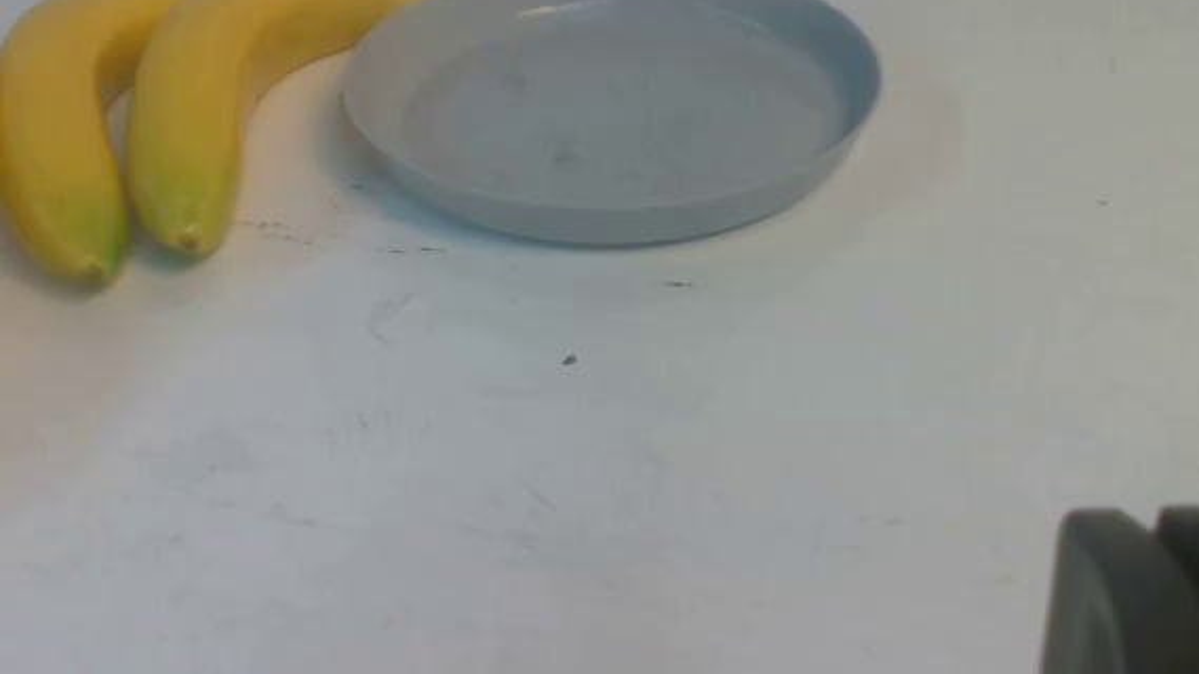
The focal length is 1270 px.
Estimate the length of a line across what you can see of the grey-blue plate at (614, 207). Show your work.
Physical size: about 18.4 cm
Opposite edges: (344, 103), (875, 103)
Apparent size = 875 - 344 = 531 px
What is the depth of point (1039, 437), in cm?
34.0
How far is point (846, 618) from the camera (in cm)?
29.4
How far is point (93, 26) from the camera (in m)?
0.433
